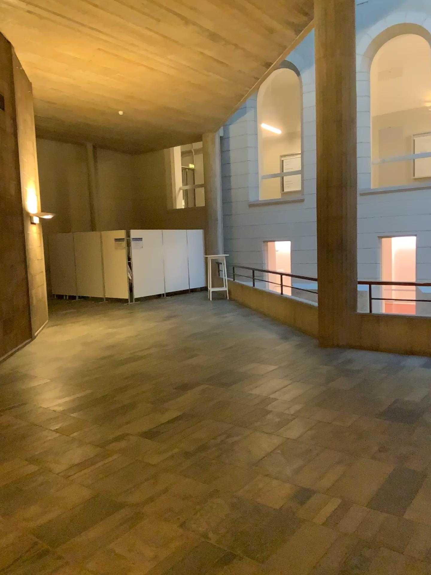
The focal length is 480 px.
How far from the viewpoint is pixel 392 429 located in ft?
12.4

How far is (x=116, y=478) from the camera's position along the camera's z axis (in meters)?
3.12

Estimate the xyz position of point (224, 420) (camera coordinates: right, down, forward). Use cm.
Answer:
(8, 119, 408)

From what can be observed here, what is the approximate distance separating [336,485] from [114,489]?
1.38m

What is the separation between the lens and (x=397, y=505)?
107 inches

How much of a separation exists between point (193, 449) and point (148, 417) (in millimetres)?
765

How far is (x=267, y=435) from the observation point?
3.73 meters

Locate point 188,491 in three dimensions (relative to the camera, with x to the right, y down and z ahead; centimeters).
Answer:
(-16, 129, 293)

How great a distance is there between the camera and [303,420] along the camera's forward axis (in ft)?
13.2

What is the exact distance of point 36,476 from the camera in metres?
3.19

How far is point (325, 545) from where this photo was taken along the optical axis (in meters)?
2.39

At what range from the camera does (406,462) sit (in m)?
3.21

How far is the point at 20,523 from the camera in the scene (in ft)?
8.70

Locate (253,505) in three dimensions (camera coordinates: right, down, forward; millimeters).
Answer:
(226, 1296, 2760)
